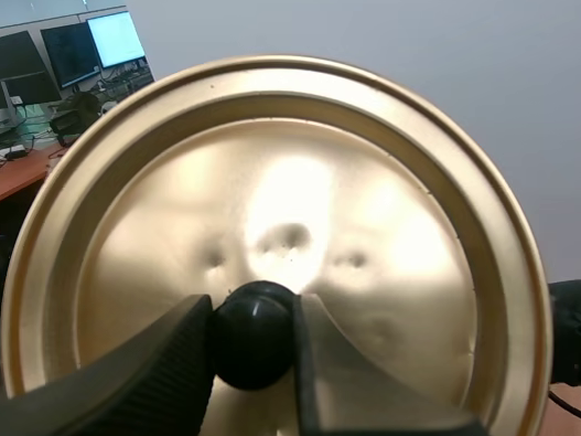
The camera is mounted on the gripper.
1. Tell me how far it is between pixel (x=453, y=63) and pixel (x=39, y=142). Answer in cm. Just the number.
249.1
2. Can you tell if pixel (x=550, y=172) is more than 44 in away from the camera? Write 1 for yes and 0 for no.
0
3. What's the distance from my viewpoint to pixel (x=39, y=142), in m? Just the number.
2.375
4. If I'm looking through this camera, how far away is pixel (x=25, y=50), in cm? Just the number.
230.9
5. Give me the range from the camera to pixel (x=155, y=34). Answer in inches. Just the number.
22.0
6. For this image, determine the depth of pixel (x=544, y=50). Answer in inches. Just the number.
16.6
